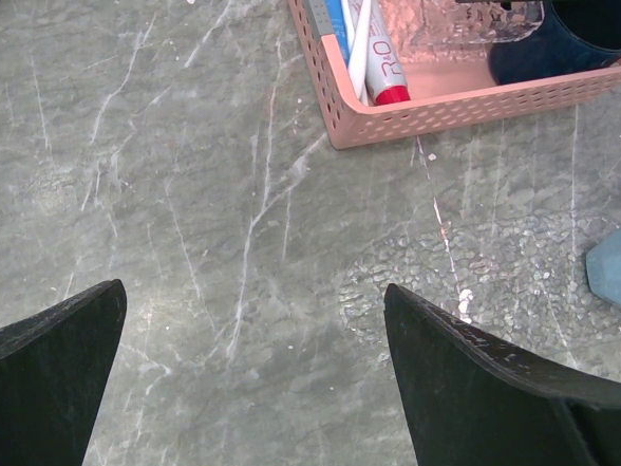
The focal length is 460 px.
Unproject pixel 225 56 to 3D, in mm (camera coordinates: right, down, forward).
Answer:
(-75, -155, 396)

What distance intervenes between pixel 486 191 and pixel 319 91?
174 millimetres

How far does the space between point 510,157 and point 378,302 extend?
0.621 feet

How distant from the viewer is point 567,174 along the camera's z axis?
1.462 ft

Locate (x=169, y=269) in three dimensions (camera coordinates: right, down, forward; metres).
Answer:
(-0.109, 0.029, 0.345)

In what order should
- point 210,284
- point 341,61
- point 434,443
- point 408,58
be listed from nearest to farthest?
point 434,443 → point 341,61 → point 210,284 → point 408,58

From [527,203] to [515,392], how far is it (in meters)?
0.40

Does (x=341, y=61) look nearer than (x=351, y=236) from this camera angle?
Yes

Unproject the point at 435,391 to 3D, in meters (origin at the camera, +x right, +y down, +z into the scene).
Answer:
(0.028, 0.036, 0.106)

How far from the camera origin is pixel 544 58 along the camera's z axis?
393 mm

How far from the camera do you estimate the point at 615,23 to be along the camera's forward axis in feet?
1.34

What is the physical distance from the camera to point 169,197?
358 mm

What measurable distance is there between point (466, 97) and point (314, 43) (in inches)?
4.96

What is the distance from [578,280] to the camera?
1.383 ft

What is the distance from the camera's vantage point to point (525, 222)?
0.42m

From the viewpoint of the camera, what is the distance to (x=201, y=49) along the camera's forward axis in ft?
1.29

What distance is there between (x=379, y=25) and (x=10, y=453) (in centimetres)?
41.2

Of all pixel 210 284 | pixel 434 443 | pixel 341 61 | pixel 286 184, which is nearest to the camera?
pixel 434 443

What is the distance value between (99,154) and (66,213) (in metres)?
0.05

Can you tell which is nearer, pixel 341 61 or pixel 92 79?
pixel 341 61

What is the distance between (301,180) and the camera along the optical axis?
385 millimetres

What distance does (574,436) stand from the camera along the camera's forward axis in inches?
2.32

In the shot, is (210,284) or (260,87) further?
(260,87)
